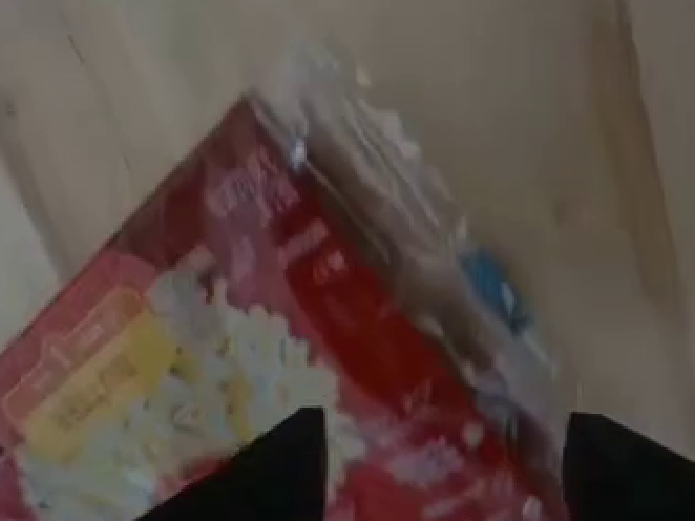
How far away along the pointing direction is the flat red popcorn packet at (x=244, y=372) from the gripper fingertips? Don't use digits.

forty-four millimetres

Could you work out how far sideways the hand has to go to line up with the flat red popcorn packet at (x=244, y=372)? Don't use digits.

forty-four millimetres to the left

